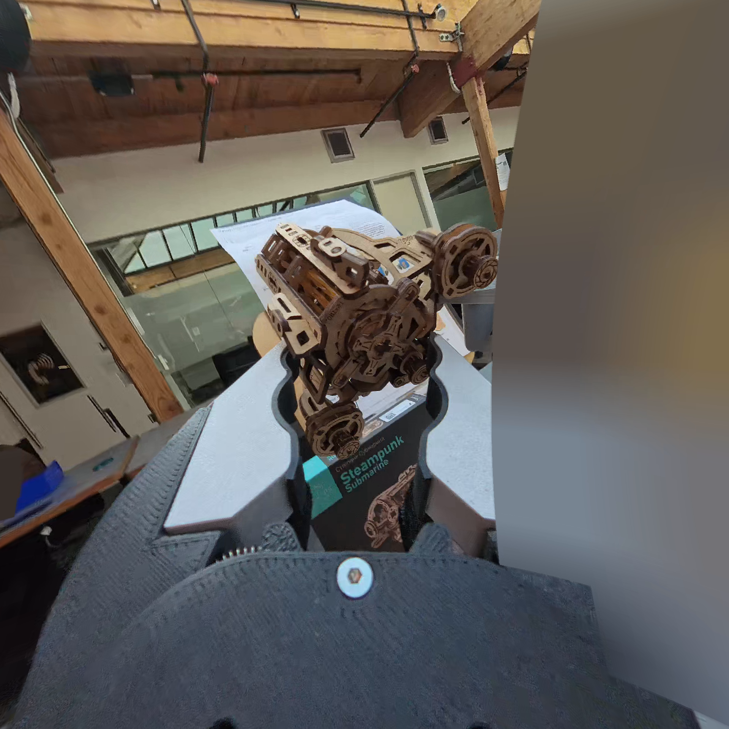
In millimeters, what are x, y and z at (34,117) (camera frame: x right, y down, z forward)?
(-2965, -2221, 2750)

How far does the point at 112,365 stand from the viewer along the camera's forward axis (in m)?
3.625

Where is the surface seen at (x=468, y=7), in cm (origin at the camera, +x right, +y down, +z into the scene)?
(128.7, -442.9, 378.9)

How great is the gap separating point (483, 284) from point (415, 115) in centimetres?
600.1

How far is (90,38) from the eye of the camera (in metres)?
2.057

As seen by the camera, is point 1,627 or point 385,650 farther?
point 1,627

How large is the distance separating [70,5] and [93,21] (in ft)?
0.395

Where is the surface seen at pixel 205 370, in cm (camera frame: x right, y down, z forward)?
(-202.6, 7.0, 390.9)

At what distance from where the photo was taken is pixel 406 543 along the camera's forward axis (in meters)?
0.363

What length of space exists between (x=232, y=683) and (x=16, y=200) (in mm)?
3024

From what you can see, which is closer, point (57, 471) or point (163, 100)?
point (57, 471)

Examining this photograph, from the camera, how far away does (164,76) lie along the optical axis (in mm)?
2783

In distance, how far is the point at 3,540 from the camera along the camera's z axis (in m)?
1.116

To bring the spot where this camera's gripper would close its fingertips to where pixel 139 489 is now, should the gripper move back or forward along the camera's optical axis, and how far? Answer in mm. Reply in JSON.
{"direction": "back", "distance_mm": 84}

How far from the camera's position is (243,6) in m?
2.529

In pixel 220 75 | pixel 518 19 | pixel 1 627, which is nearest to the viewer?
pixel 1 627

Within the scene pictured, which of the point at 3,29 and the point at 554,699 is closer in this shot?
the point at 554,699

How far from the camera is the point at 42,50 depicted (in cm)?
199.7

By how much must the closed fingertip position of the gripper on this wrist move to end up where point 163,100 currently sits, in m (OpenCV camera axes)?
(-2.052, -2.681, 2.970)

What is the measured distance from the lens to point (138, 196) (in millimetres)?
3262

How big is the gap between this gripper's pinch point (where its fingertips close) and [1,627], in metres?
2.416

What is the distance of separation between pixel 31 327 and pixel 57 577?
3.230m

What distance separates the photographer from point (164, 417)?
2.302m

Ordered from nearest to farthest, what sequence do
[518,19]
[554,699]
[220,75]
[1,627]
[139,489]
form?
1. [554,699]
2. [139,489]
3. [1,627]
4. [220,75]
5. [518,19]

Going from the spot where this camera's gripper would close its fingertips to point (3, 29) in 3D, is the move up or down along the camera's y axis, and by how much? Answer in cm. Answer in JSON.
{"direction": "up", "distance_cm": 174.0}

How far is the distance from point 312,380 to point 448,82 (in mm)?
5661

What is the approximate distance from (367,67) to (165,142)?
8.417 ft
